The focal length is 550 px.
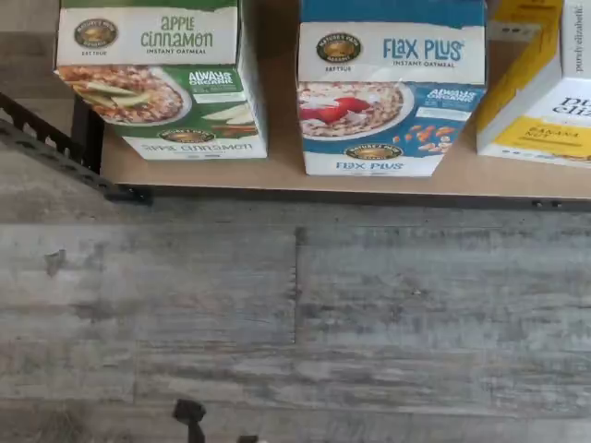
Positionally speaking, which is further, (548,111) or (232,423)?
(232,423)

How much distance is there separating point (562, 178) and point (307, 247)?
276 mm

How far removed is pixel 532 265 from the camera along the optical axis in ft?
2.052

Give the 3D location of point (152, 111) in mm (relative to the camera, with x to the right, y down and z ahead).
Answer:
(-118, -94, 438)

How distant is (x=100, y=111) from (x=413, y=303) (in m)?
0.380

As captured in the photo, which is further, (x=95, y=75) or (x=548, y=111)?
(x=548, y=111)

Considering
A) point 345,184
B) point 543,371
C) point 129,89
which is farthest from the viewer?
point 543,371

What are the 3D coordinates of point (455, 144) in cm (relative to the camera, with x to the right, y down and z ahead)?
(15.5, -8.9, 56.9)

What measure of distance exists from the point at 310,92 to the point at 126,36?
130mm

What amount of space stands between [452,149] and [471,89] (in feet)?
0.680

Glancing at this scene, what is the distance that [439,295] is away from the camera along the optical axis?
62.5 cm

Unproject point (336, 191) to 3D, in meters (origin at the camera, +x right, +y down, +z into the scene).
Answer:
(0.034, -0.041, 0.573)

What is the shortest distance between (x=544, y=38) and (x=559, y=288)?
0.316 m

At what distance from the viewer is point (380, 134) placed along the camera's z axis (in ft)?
1.473

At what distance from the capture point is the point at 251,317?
0.632 metres

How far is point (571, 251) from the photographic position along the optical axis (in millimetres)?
626

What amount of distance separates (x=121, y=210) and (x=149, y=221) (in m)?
0.036

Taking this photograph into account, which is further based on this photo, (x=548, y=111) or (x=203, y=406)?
(x=203, y=406)

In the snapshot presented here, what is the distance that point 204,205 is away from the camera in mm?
654

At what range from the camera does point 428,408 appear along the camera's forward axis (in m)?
0.609

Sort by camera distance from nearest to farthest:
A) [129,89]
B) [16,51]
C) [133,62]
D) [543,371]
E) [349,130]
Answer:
1. [133,62]
2. [129,89]
3. [349,130]
4. [543,371]
5. [16,51]

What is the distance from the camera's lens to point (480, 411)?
23.88 inches

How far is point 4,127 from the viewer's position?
0.391 metres
